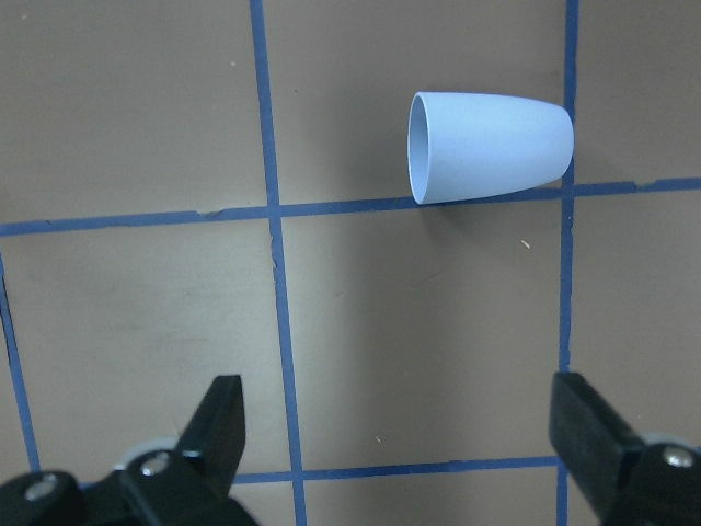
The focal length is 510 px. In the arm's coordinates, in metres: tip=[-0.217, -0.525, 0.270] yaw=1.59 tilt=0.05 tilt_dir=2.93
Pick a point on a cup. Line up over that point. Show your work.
Cup: pixel (475, 145)
Where the gripper would land: (377, 256)
Error right in the picture ≈ 0.065 m
Error up in the picture ≈ 0.084 m
Picture right, in the arm's axes = (cos(yaw), sin(yaw)) = (cos(1.59), sin(1.59)) = (-0.019, 1.000)
Picture up, in the arm's axes = (-sin(yaw), cos(yaw)) = (-1.000, -0.019)
Move = error right × picture right + error up × picture up = 0.065 × (-0.019, 1.000) + 0.084 × (-1.000, -0.019) = (-0.085, 0.063) m
Target = tip + move = (-0.217, -0.525) + (-0.085, 0.063) = (-0.302, -0.462) m
Length of the move = √((-0.085)² + 0.063²) = 0.106 m
Already lined up (within 0.02 m)? 0.106 ≥ 0.02, so no
